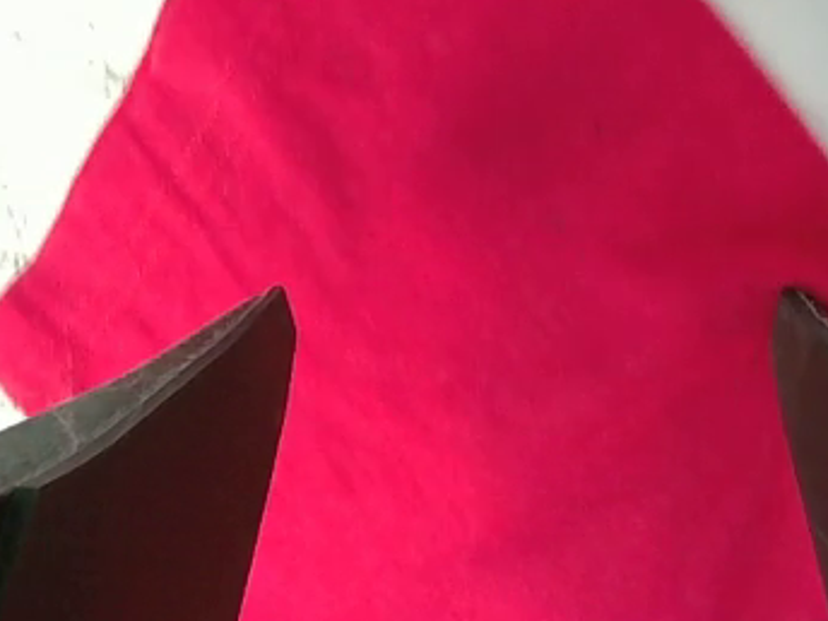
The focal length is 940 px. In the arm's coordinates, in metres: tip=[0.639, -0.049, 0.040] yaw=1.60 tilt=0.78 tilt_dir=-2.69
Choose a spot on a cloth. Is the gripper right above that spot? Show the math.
Cloth: at (436, 102)
Going straight down, the gripper lands at: (571, 287)
Error right in the picture ≈ -0.025 m
Error up in the picture ≈ 0.032 m
Picture right, in the arm's axes = (cos(yaw), sin(yaw)) = (cos(1.60), sin(1.60)) = (-0.029, 1.000)
Picture up, in the arm's axes = (-sin(yaw), cos(yaw)) = (-1.000, -0.029)
Move = error right × picture right + error up × picture up = -0.025 × (-0.029, 1.000) + 0.032 × (-1.000, -0.029) = (-0.031, -0.026) m
New position = tip + move = (0.639, -0.049) + (-0.031, -0.026) = (0.608, -0.075) m
Distance to move = √((-0.031)² + (-0.026)²) = 0.040 m
Lined up (within 0.02 m)? 0.040 ≥ 0.02, so no
